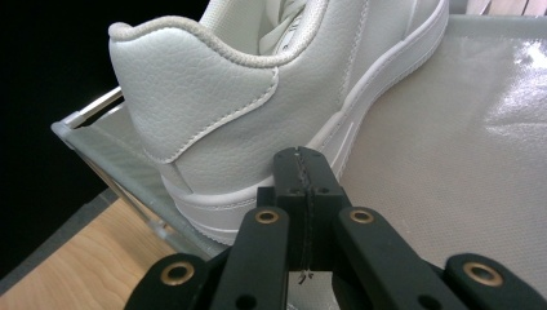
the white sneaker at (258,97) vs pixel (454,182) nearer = The white sneaker at (258,97).
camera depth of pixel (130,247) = 0.380 m.
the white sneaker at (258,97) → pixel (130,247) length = 0.381 m.
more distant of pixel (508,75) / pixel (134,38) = Pixel (508,75).
